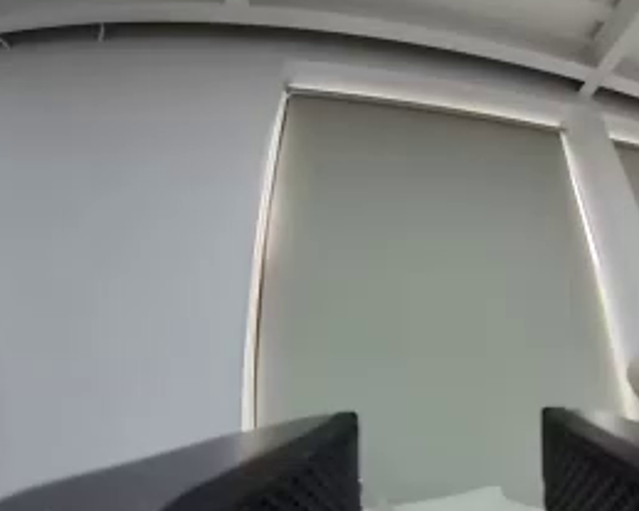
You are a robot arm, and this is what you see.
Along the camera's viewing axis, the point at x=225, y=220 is 1.325 m out.
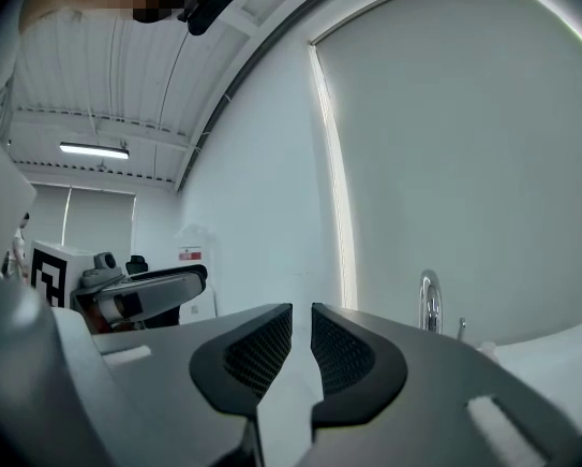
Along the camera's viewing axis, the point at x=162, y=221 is 3.001 m out.
